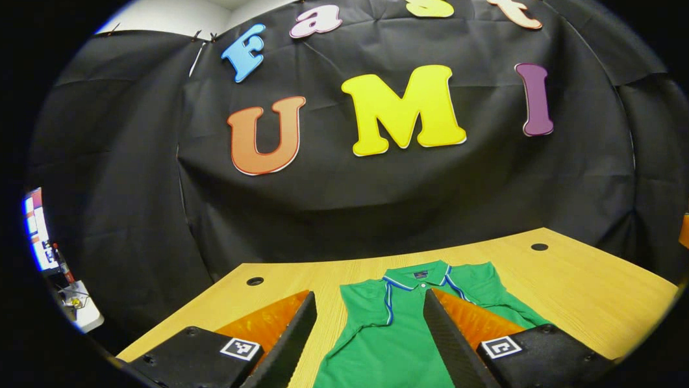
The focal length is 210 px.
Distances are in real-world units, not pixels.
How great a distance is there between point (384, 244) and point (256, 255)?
43.1 cm

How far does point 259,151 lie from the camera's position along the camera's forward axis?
23.60 inches

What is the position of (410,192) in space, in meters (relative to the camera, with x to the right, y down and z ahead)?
(0.177, -0.006, 0.536)

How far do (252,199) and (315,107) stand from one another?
37.3 centimetres

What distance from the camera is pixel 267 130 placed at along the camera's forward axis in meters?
0.598

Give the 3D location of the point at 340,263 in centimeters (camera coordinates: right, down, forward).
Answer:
(-1.5, 23.4, 58.7)

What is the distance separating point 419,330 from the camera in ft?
0.796

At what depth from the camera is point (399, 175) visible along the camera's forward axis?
0.541m

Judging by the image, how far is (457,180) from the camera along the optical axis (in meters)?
0.523

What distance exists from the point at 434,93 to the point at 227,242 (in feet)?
2.856

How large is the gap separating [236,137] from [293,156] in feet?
0.787

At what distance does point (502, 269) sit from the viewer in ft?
1.169

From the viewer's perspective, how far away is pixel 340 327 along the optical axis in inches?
11.72

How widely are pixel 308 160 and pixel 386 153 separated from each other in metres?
0.218

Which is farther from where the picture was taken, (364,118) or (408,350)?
(364,118)

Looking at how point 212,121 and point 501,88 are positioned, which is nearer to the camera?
point 501,88

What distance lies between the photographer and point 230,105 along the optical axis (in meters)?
0.619

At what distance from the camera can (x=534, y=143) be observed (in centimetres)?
46.4

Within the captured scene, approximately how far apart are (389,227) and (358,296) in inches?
9.60

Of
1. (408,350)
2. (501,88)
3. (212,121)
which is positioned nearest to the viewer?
(408,350)

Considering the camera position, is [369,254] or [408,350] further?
[369,254]

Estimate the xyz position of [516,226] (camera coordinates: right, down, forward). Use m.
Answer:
(0.571, 0.109, 0.512)

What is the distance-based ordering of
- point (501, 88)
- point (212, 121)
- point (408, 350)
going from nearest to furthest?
point (408, 350), point (501, 88), point (212, 121)
